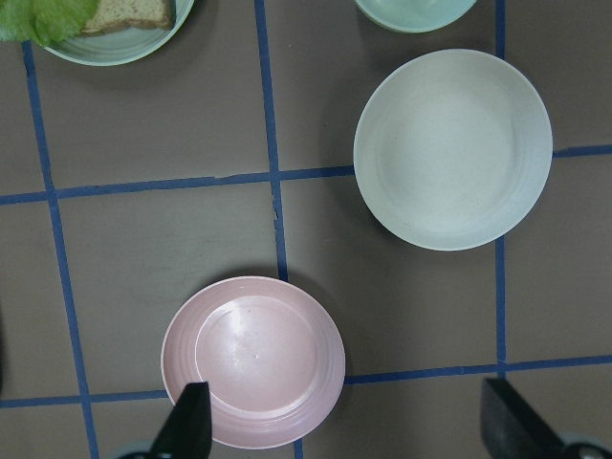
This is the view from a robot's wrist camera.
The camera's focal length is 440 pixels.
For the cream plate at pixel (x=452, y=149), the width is 20 cm.
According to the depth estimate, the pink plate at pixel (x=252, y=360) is 51 cm from the camera.
